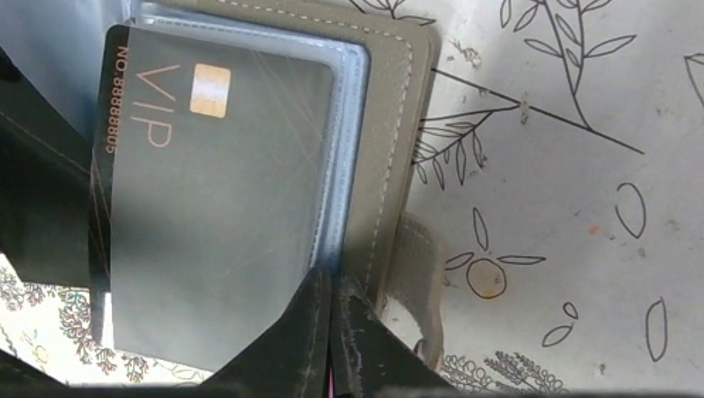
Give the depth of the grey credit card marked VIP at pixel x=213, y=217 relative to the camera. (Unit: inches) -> Approx. 5.6 inches.
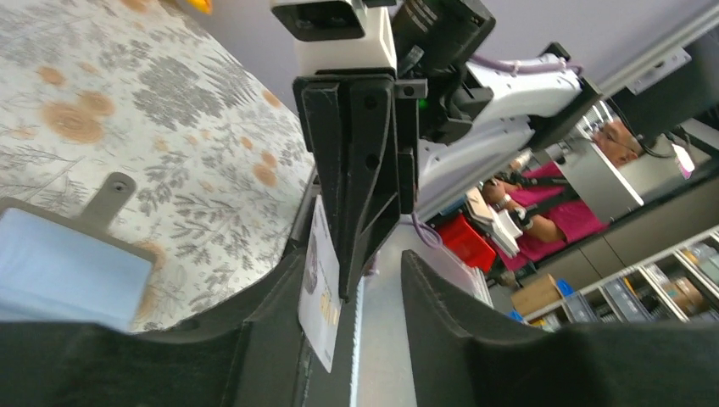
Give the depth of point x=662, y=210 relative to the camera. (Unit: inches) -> Approx. 153.9 inches.
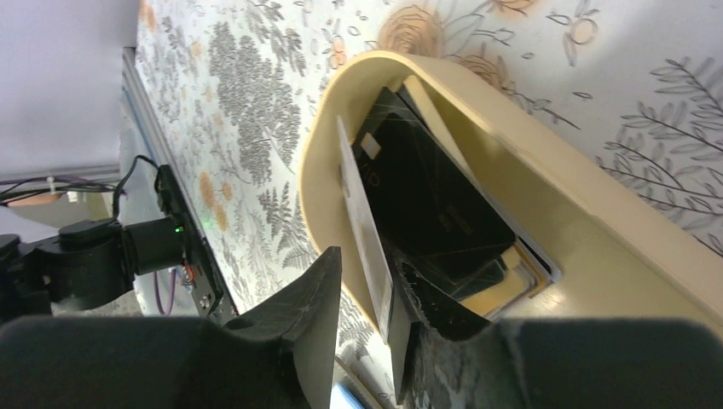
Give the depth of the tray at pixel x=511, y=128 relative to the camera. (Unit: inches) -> Approx. 4.3 inches.
